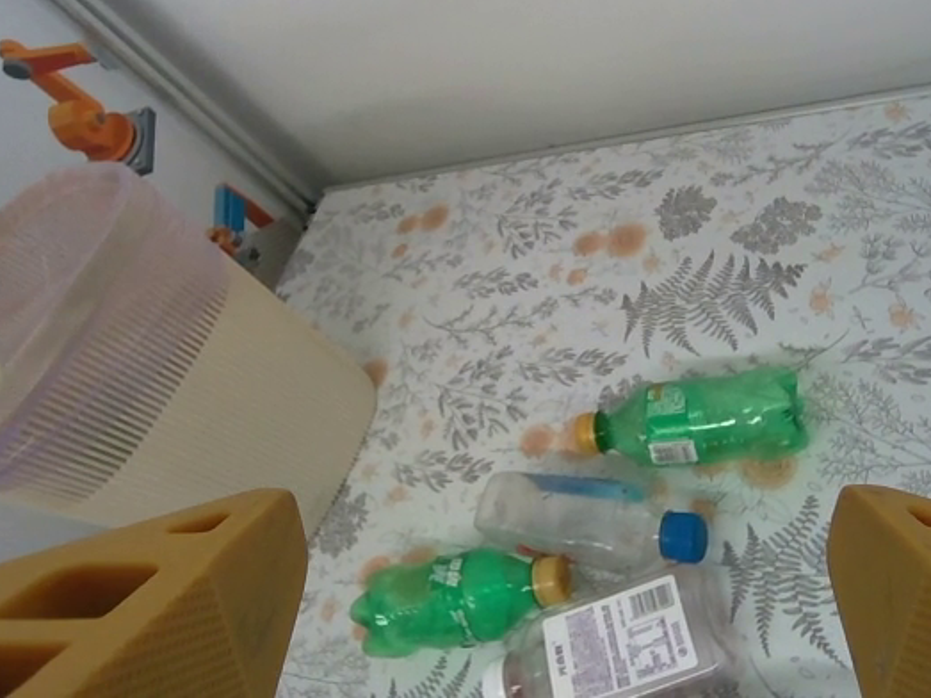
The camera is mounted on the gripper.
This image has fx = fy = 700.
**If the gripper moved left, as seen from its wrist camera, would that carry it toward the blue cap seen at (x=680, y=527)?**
No

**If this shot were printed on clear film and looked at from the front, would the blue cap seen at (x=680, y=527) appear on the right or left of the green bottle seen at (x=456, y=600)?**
Right

